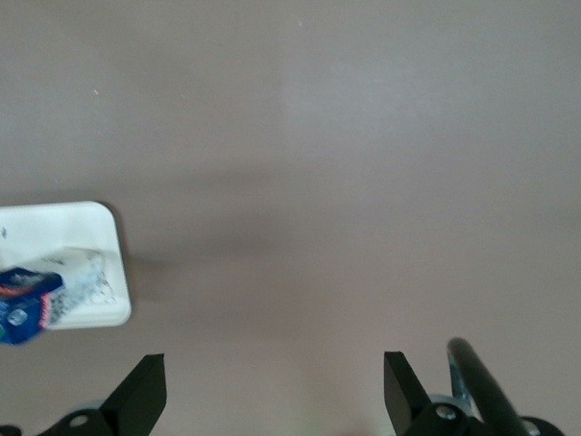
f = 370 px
I'd like the distance from the camera to the tray at pixel 96,231. [millimetres] Roughly is fine.
621 millimetres

How far is the surface at 48,302 from where the picture was taken? [millimetres] Roughly is fine.
501 millimetres

Would you say the surface at 36,325 sits under 200 millimetres away from the camera?
No

Say the depth of the surface at 430,183. [millimetres] Roughly is fine.
592 millimetres

